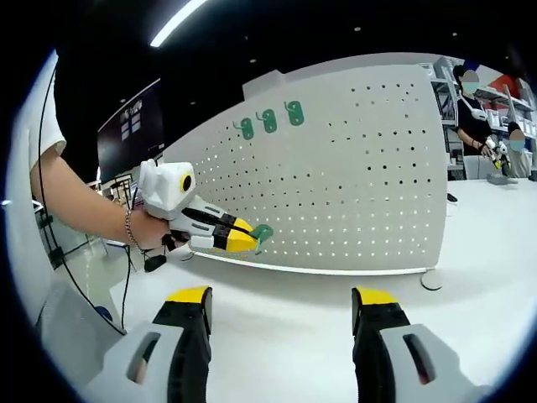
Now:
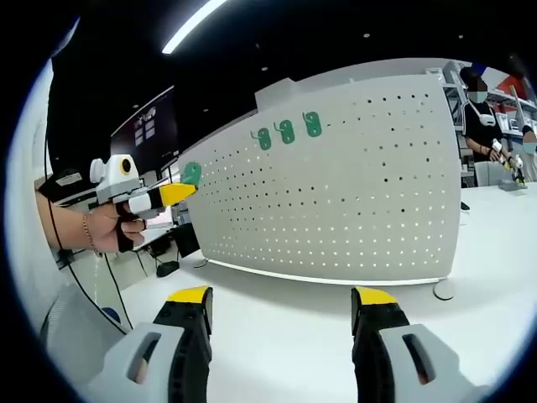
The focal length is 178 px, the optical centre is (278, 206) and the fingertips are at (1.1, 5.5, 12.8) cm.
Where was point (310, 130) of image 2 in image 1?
[293, 119]
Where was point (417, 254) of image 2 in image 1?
[403, 244]
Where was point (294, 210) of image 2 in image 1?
[279, 199]
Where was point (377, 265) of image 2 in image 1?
[363, 255]
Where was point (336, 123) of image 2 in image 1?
[319, 112]
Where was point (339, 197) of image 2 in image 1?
[323, 186]
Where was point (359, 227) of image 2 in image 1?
[343, 215]
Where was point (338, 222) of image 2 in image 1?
[322, 210]
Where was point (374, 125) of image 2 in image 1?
[358, 114]
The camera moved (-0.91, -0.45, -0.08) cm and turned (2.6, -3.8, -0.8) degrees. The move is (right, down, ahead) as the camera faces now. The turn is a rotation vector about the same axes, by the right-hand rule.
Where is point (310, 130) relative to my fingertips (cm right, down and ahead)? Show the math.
Same point in image 1: (293, 119)
Lens distortion: small
Corrected for the turn = (293, 119) rotated by (-2.6, 3.8, 0.8) degrees = (306, 128)
Disparity in x = 306 − 310 = -4 px, too small to triangulate
Depth by eye ≈ 28.3 cm
Right of the camera ≈ 5.5 cm
Down from the camera ≈ -13.0 cm
Offset = (right, down, depth) − fingertips = (5.5, -13.0, 28.3) − (1.1, 5.5, 12.8) = (4.4, -18.5, 15.5) cm
If I closed now, would that point be between the fingertips? no
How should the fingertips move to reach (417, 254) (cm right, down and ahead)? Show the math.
Same point in image 1: (403, 244)
Lens distortion: too large to triangulate
Depth by eye ≈ 23.7 cm
Right of the camera ≈ 24.7 cm
Down from the camera ≈ 8.7 cm
Offset = (right, down, depth) − fingertips = (24.7, 8.7, 23.7) − (1.1, 5.5, 12.8) = (23.6, 3.2, 10.9) cm
If I closed now, would that point be between the fingertips? no
